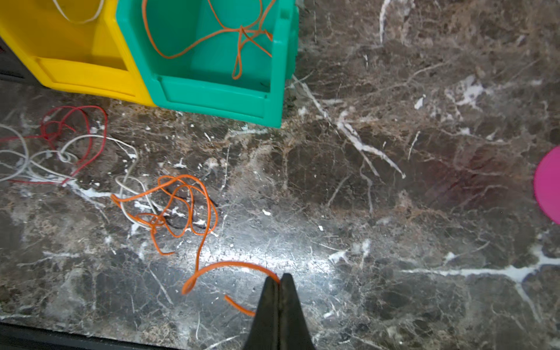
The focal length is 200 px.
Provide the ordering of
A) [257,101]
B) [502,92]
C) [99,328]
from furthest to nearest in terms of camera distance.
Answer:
[99,328]
[502,92]
[257,101]

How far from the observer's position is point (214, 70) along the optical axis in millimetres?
206

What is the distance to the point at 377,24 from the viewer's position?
196 mm

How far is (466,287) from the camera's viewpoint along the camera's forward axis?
18.5cm

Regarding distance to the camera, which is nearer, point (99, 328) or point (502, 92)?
point (502, 92)

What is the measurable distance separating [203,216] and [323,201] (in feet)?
0.418

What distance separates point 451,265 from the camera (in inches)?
7.33

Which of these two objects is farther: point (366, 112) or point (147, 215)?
point (147, 215)

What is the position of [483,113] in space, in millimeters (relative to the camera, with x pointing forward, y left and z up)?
(185, -194, 54)

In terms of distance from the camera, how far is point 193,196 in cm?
21.2

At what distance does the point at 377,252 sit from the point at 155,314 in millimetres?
244

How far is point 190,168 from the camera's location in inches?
8.36

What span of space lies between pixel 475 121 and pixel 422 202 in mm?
87

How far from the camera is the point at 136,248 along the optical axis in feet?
0.713

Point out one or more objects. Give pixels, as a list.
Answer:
- orange cable (230, 263)

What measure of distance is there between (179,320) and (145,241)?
0.088 m

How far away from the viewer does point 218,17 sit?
206 mm

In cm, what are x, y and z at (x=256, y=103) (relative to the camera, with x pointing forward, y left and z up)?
(16.5, 1.9, 5.5)
